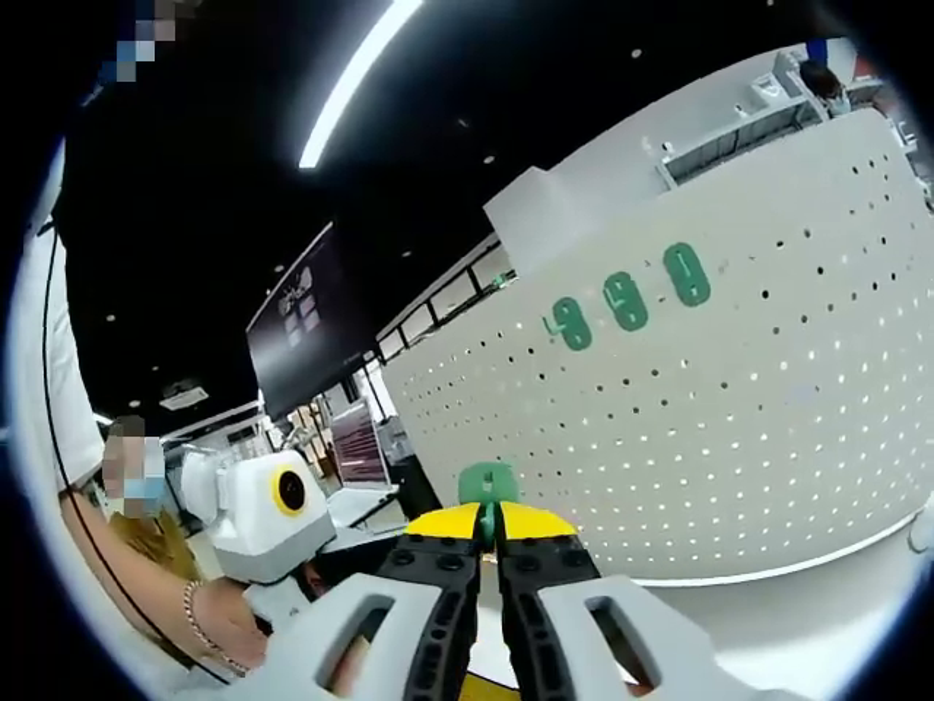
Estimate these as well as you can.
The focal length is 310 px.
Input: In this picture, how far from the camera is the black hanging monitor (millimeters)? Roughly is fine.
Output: around 689 millimetres
